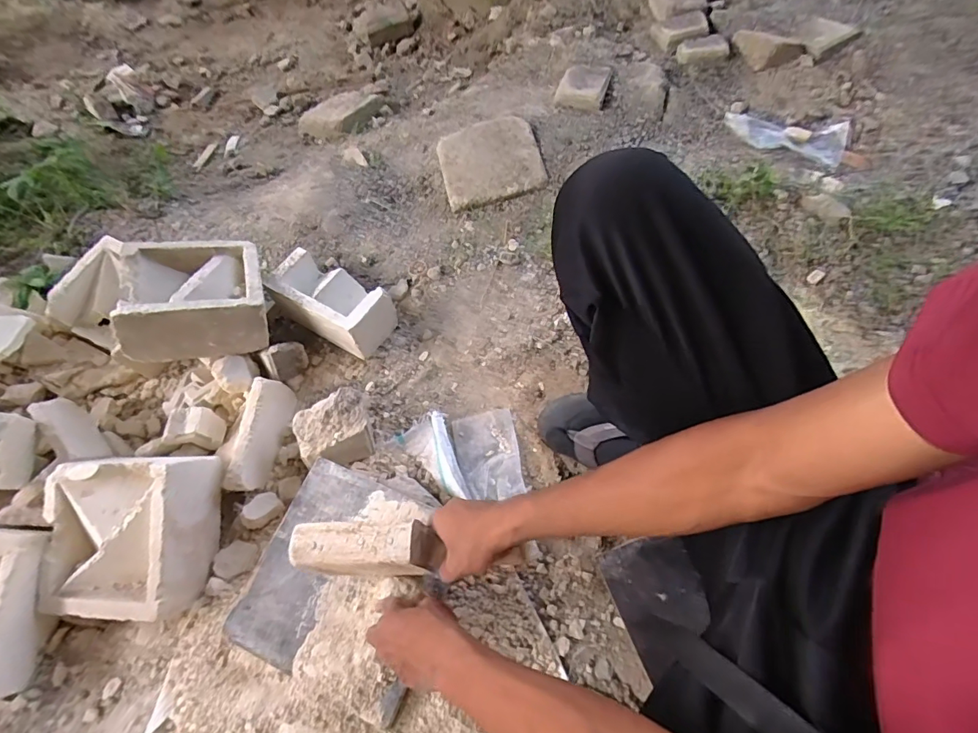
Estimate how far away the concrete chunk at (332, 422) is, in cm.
71.9
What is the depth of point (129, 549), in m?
0.60
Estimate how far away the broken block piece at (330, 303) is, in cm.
82.9
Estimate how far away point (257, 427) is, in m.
0.70
